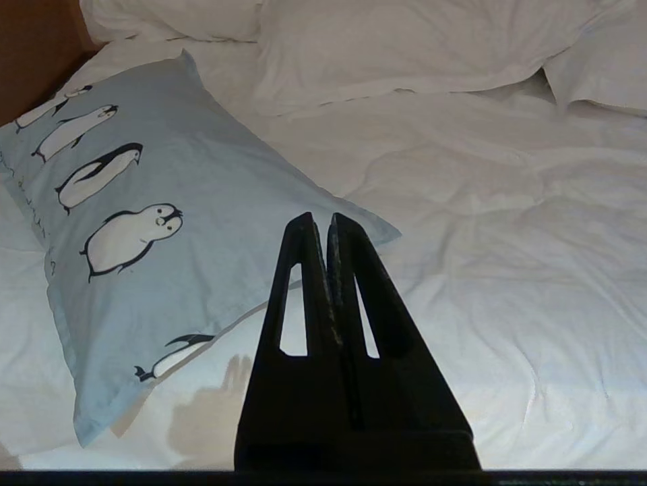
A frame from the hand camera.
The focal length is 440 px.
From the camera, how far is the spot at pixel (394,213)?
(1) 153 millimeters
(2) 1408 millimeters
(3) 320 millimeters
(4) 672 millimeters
4

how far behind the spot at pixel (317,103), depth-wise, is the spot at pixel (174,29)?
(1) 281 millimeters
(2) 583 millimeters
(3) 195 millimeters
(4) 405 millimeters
3

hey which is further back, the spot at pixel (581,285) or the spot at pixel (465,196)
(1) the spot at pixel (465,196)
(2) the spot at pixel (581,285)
1

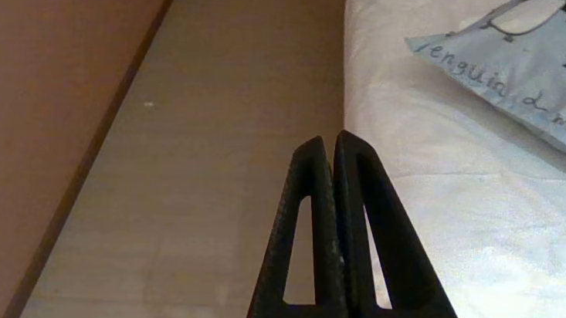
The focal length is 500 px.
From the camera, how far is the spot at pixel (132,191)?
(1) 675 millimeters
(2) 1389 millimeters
2

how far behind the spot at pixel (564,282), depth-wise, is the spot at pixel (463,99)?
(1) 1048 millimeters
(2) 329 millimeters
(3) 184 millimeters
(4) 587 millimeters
3

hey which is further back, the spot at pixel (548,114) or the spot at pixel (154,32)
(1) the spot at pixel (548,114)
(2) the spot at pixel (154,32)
2

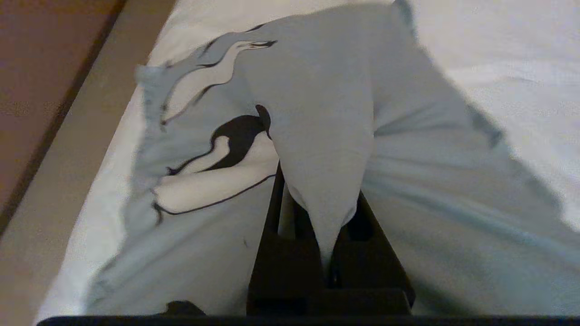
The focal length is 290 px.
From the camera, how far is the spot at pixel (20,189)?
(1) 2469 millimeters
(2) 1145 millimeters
2

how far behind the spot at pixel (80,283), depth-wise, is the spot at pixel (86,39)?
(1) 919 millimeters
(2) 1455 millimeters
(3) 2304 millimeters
1

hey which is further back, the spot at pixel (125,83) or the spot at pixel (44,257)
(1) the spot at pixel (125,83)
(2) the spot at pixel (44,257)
1

